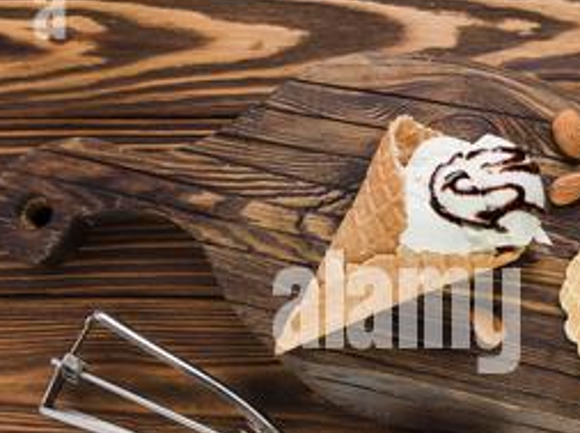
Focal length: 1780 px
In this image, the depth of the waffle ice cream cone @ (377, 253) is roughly 786 mm.
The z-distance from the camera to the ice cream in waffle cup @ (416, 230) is 781 mm.
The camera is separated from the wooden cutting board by 809 mm.
